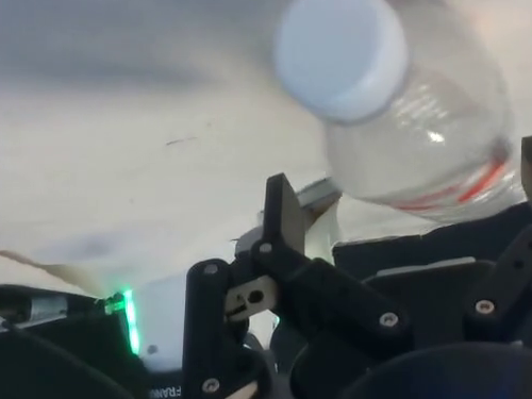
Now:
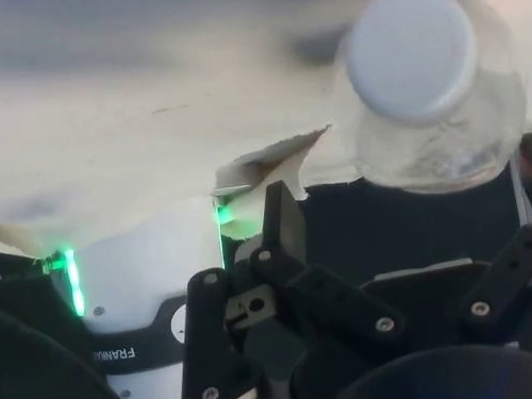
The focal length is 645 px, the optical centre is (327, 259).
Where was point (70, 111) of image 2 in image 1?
[77, 142]
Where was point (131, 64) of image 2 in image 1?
[108, 90]
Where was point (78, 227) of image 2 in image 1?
[132, 267]
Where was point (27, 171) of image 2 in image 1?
[72, 210]
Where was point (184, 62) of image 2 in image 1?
[161, 87]
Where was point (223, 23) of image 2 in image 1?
[176, 44]
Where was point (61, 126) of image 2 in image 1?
[77, 158]
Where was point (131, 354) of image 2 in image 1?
[179, 393]
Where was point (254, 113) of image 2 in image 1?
[267, 147]
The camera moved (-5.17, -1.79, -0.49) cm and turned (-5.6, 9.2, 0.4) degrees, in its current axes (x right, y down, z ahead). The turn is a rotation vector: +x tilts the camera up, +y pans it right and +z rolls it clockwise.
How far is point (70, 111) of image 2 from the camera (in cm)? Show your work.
Match in image 1: (77, 142)
Lens distortion: small
Without the rotation = (77, 142) rotated by (5.6, -9.2, -0.4) degrees = (-60, 65)
Shift in x = -60 - 70 = -130 px
Pixels from centre = -60 - 327 = -387 px
Depth = (focal length * move right - pixels from centre * move ahead) / shift = (645 * (-5.17) - (-387) * (-0.49)) / (-130) = (-3334.65 - 189.63) / (-130) = -3524.28 / (-130) = 27.1 cm
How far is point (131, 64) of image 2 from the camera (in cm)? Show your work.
Match in image 1: (108, 90)
Lens distortion: small
Without the rotation = (108, 90) rotated by (5.6, -9.2, -0.4) degrees = (-27, 7)
Shift in x = -27 - 131 = -158 px
Pixels from centre = -27 - 327 = -354 px
Depth = (focal length * move right - pixels from centre * move ahead) / shift = (645 * (-5.17) - (-354) * (-0.49)) / (-158) = (-3334.65 - 173.46) / (-158) = -3508.11 / (-158) = 22.2 cm
